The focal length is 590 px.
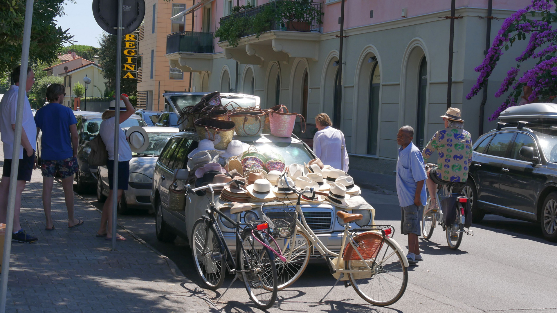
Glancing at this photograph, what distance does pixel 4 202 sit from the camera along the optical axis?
6984mm

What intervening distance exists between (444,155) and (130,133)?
4.57 meters

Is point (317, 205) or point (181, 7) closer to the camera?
point (317, 205)

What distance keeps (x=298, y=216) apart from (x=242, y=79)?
2699 centimetres

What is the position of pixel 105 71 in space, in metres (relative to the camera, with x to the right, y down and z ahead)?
(-16.30, -8.03, 55.25)

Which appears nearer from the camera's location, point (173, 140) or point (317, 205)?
point (317, 205)

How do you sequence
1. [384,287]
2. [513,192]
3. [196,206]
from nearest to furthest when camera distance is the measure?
1. [384,287]
2. [196,206]
3. [513,192]

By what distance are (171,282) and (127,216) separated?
4898 mm

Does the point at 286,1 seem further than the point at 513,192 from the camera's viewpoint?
Yes

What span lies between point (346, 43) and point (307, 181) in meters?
16.7

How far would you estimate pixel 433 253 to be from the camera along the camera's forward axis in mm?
8250

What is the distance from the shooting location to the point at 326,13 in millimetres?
23969

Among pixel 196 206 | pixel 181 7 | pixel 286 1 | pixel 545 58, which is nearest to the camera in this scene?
pixel 196 206

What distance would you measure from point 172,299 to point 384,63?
16.2 meters

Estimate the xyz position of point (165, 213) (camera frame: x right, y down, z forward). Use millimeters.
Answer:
(-1574, 799, 8172)

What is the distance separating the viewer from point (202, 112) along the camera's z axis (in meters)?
7.82

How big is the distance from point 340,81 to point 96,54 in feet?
154

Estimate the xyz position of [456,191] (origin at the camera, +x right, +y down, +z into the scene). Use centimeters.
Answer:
(260, 51, 854)

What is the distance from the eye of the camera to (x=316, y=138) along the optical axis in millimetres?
9250

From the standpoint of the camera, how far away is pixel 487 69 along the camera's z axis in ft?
51.0

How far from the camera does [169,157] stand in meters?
8.63

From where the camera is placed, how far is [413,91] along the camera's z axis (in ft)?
63.2

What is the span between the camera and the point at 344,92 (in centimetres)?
2266
